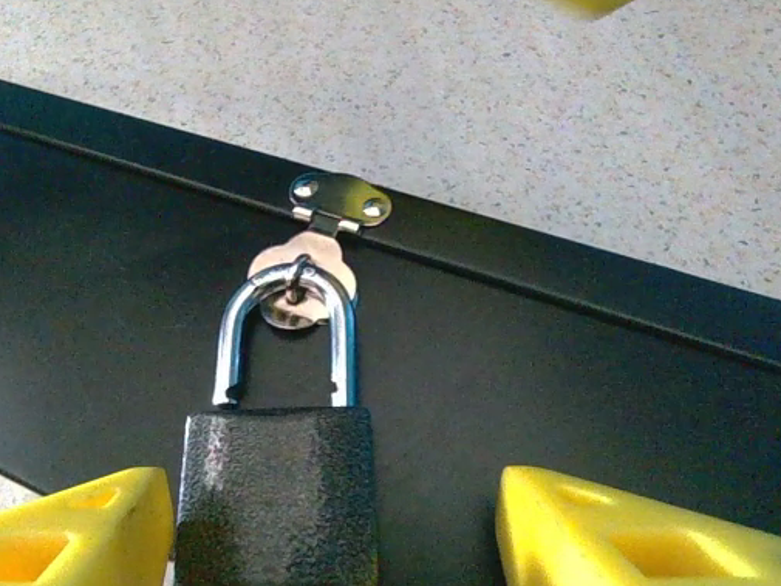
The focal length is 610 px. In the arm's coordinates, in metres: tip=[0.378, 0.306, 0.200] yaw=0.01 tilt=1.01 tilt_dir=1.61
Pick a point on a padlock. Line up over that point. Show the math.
Padlock: at (276, 498)
Going straight down, the gripper lands at: (333, 498)
Error right in the picture ≈ -0.009 m
Error up in the picture ≈ 0.000 m
Picture right, in the arm's axes = (cos(yaw), sin(yaw)) = (cos(0.01), sin(0.01)) = (1.000, 0.010)
Picture up, in the arm's axes = (-sin(yaw), cos(yaw)) = (-0.010, 1.000)
Move = error right * picture right + error up * picture up = -0.009 * (1.000, 0.010) + 0.000 * (-0.010, 1.000) = (-0.009, 0.000) m
Goal = tip + move = (0.378, 0.306) + (-0.009, 0.000) = (0.369, 0.306) m
Distance to move = sqrt((-0.009)^2 + 0.000^2) = 0.009 m
Lined up before moving (within 0.02 m)? 0.009 < 0.02, so yes
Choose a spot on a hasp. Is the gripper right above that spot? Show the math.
Hasp: at (341, 203)
Going straight down, the gripper lands at: (333, 498)
Error right in the picture ≈ 0.002 m
Error up in the picture ≈ 0.063 m
Picture right, in the arm's axes = (cos(yaw), sin(yaw)) = (cos(0.01), sin(0.01)) = (1.000, 0.010)
Picture up, in the arm's axes = (-sin(yaw), cos(yaw)) = (-0.010, 1.000)
Move = error right * picture right + error up * picture up = 0.002 * (1.000, 0.010) + 0.063 * (-0.010, 1.000) = (0.001, 0.063) m
Goal = tip + move = (0.378, 0.306) + (0.001, 0.063) = (0.379, 0.369) m
Distance to move = sqrt(0.001^2 + 0.063^2) = 0.063 m
Lined up (within 0.02 m)? 0.063 >= 0.02, so no
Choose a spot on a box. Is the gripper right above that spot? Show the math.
Box: at (59, 251)
Going straight down, the gripper lands at: (333, 498)
Error right in the picture ≈ -0.061 m
Error up in the picture ≈ 0.056 m
Picture right, in the arm's axes = (cos(yaw), sin(yaw)) = (cos(0.01), sin(0.01)) = (1.000, 0.010)
Picture up, in the arm's axes = (-sin(yaw), cos(yaw)) = (-0.010, 1.000)
Move = error right * picture right + error up * picture up = -0.061 * (1.000, 0.010) + 0.056 * (-0.010, 1.000) = (-0.062, 0.055) m
Goal = tip + move = (0.378, 0.306) + (-0.062, 0.055) = (0.316, 0.361) m
Distance to move = sqrt((-0.062)^2 + 0.055^2) = 0.083 m
Lined up (within 0.02 m)? 0.083 >= 0.02, so no
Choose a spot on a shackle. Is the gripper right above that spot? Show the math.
Shackle: at (342, 345)
Going straight down, the gripper lands at: (333, 498)
Error right in the picture ≈ 0.001 m
Error up in the picture ≈ 0.028 m
Picture right, in the arm's axes = (cos(yaw), sin(yaw)) = (cos(0.01), sin(0.01)) = (1.000, 0.010)
Picture up, in the arm's axes = (-sin(yaw), cos(yaw)) = (-0.010, 1.000)
Move = error right * picture right + error up * picture up = 0.001 * (1.000, 0.010) + 0.028 * (-0.010, 1.000) = (0.001, 0.028) m
Goal = tip + move = (0.378, 0.306) + (0.001, 0.028) = (0.379, 0.334) m
Distance to move = sqrt(0.001^2 + 0.028^2) = 0.028 m
Lined up (within 0.02 m)? 0.028 >= 0.02, so no
